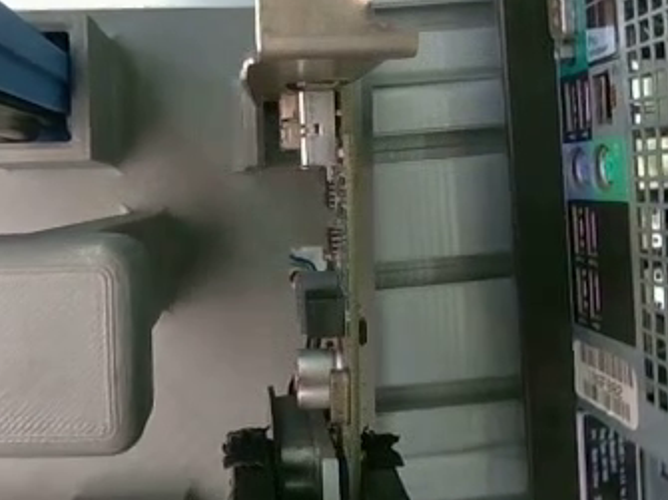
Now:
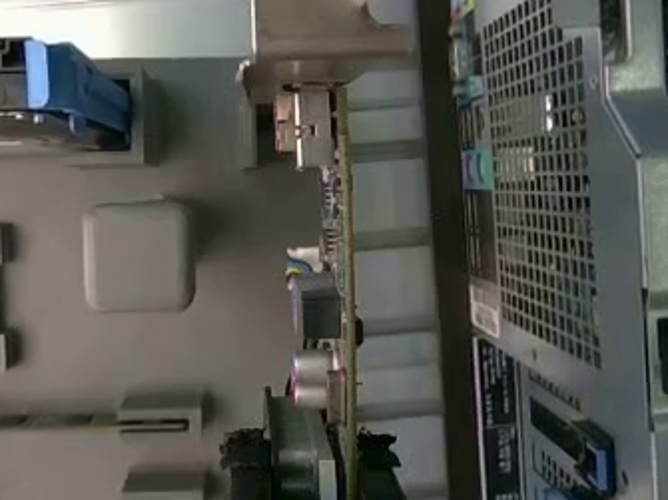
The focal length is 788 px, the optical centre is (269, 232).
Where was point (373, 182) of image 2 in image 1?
[425, 188]
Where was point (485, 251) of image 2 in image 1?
[609, 294]
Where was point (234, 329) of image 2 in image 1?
[230, 401]
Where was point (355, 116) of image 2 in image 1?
[399, 96]
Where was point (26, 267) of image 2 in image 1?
out of view
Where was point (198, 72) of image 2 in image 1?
[177, 29]
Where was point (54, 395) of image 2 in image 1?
out of view
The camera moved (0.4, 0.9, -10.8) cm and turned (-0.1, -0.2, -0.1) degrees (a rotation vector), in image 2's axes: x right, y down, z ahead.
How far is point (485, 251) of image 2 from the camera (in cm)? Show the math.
Match in image 1: (609, 294)
Lens distortion: small
Without the rotation = (609, 294) rotated by (0.1, 0.2, 0.1) degrees = (612, 293)
Disparity in x = 612 - 485 = 127 px
Pixels from centre = 612 - 269 = 343 px
Depth = (focal length × move right - pixels from centre × move ahead) / disparity = (788 × 0.4 - 343 × (-10.8)) / 127 = (315.2 - (-3704.4)) / 127 = 4019.6 / 127 = 31.7 cm
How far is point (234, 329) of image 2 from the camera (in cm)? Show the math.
Match in image 1: (230, 401)
Lens distortion: small
Without the rotation = (230, 401) rotated by (0.1, 0.2, 0.1) degrees = (232, 399)
Disparity in y = 399 - 329 = 70 px
Pixels from centre = 399 - 232 = 167 px
Depth = (focal length × move down - pixels from centre × move ahead) / disparity = (788 × 0.9 - 167 × (-10.8)) / 70 = (709.2 - (-1803.6)) / 70 = 2512.8 / 70 = 35.9 cm
